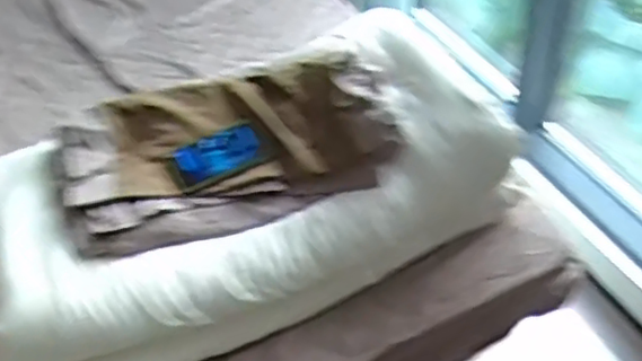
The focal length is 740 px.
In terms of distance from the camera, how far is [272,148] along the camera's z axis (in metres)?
1.218

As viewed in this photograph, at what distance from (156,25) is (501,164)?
1013 mm

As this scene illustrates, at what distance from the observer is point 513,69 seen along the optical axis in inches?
87.91

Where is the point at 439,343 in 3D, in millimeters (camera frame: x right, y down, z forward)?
(205, 282, 1270)

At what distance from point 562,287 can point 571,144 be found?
2.364 ft

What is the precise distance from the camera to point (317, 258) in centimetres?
116.8

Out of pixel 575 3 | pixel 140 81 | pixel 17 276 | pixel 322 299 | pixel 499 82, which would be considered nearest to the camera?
pixel 17 276

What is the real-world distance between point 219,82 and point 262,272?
33.3cm

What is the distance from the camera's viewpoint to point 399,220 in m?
1.173

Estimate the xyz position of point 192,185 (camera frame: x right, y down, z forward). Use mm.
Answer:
(-208, 8, 1192)

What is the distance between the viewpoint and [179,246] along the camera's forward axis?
1.123m

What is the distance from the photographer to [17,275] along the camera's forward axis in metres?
1.041

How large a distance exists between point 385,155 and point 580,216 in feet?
2.677

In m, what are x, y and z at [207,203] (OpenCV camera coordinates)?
(-0.182, 0.037, 1.178)

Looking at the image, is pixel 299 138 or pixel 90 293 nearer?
pixel 90 293

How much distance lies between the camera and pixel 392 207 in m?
1.167

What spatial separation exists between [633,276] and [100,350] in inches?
47.71

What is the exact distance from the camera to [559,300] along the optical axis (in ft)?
4.335

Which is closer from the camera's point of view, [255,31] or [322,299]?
[322,299]

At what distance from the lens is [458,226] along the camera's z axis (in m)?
1.253

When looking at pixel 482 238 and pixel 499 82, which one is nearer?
pixel 482 238

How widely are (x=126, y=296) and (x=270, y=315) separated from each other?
0.727 feet

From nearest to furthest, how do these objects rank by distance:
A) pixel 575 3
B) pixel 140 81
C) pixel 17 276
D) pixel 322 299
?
pixel 17 276, pixel 322 299, pixel 140 81, pixel 575 3
